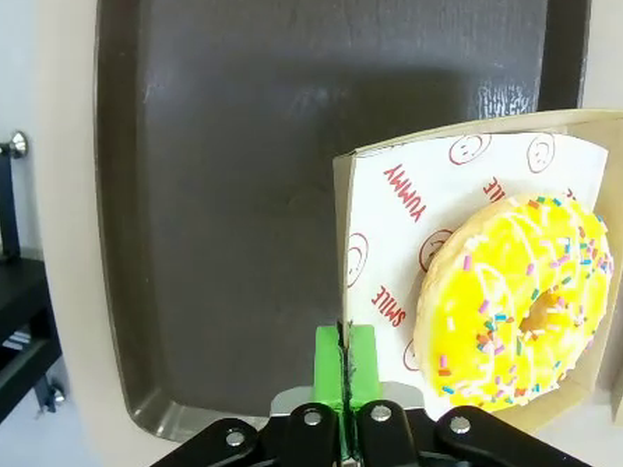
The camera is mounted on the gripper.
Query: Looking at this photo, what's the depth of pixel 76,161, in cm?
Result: 32.4 centimetres
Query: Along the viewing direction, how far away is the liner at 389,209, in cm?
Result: 15.2 centimetres
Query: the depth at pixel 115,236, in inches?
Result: 12.6 inches
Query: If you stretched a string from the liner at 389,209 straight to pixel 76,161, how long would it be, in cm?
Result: 25.7 centimetres
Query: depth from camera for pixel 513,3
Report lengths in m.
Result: 0.263 metres
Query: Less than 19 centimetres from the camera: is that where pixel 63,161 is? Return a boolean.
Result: False
